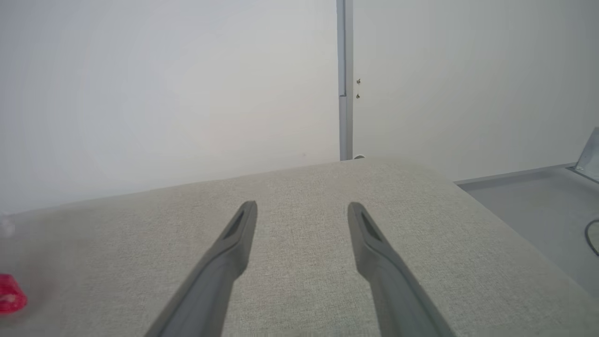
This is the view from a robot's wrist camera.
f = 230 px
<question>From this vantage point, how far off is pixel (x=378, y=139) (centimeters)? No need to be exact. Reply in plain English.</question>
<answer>From the lens, pixel (x=378, y=139) is about 69 centimeters away.</answer>
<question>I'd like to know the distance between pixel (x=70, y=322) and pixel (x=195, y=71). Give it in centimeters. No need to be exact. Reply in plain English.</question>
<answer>The distance of pixel (x=70, y=322) from pixel (x=195, y=71) is about 46 centimeters.</answer>
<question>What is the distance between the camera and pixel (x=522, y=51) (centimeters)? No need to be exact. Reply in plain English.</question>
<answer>The z-distance from the camera to pixel (x=522, y=51) is 63 centimeters.</answer>
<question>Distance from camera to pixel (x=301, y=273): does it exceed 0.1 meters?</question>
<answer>Yes.</answer>
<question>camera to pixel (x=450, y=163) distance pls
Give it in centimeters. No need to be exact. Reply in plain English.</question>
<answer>From the viewpoint of this photo, pixel (x=450, y=163) is 76 centimeters away.</answer>
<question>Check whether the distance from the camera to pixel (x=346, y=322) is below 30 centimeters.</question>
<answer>Yes.</answer>
